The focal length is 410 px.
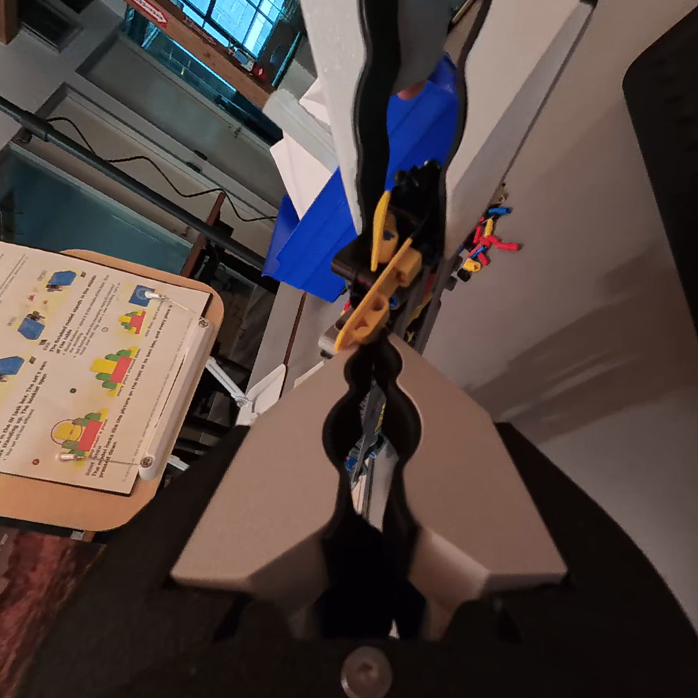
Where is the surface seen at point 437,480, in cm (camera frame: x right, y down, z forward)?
(1.8, 2.7, 7.9)

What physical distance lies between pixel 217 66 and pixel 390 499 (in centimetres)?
481.2

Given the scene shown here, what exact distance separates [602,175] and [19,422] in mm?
597

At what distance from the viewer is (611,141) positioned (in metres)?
0.279

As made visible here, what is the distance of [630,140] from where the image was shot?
26.5 cm

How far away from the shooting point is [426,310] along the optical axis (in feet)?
0.498

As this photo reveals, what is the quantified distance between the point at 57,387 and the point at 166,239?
15.327 ft

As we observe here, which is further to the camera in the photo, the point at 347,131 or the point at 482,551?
the point at 347,131

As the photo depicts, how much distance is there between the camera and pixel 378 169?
0.133 meters

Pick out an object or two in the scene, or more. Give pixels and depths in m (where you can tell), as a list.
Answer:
- blue bin (324, 244)
- printed picture sheet (44, 355): 0.513 m
- black pole (110, 168): 0.787 m
- grey table (573, 324): 0.235 m

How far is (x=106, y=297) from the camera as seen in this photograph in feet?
1.860

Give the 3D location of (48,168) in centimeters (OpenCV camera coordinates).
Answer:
(-274.9, -162.8, 418.4)

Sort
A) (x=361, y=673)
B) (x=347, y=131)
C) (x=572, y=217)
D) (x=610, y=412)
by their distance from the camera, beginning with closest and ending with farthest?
(x=361, y=673)
(x=347, y=131)
(x=610, y=412)
(x=572, y=217)

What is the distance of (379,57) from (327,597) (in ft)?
0.879

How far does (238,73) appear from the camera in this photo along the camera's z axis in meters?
4.014

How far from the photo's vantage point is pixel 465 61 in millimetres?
104

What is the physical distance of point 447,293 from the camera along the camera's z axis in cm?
36.0

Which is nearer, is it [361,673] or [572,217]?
[361,673]
